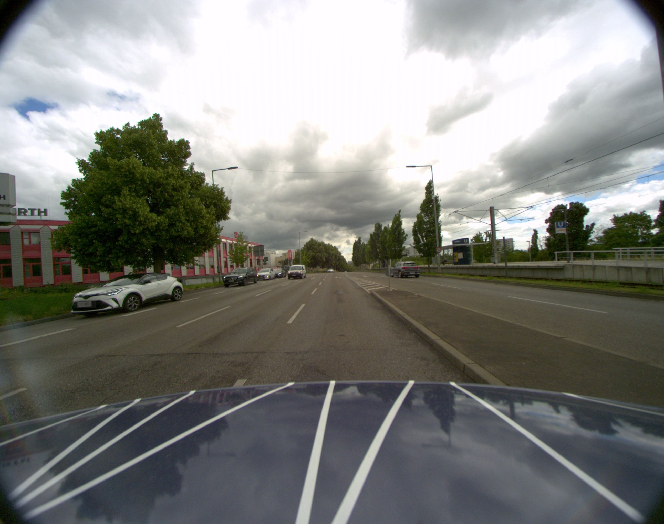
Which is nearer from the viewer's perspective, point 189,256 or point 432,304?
point 432,304

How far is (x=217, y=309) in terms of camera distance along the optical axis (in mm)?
9432

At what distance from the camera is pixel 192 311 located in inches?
362

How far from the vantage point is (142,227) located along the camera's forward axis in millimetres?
12035

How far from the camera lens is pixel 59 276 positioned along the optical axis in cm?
2562

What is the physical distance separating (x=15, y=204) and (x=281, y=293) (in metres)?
19.2

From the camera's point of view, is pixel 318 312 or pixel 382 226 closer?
pixel 318 312

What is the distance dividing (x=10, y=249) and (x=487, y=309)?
42.0m

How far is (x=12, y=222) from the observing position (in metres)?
15.5

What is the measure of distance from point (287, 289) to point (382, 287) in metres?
6.56

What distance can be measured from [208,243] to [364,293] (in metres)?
14.2

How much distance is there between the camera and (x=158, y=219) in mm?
13778

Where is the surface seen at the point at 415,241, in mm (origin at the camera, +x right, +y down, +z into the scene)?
(9380, -2654, 26594)

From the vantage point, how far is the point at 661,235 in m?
26.7

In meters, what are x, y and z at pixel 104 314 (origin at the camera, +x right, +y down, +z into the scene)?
(-8.06, 1.74, 8.22)

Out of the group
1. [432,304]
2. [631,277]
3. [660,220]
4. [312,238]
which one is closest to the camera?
[432,304]

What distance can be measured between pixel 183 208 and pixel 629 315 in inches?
790

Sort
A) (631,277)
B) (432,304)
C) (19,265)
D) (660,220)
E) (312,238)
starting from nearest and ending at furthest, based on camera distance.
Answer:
(432,304) < (631,277) < (19,265) < (660,220) < (312,238)

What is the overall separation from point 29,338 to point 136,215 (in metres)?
7.41

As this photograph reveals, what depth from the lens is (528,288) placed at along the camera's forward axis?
1201 cm

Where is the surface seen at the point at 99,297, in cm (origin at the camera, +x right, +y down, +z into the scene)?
(-836, 119, 832)

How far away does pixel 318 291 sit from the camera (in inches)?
563

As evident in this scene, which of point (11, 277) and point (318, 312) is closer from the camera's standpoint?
point (318, 312)
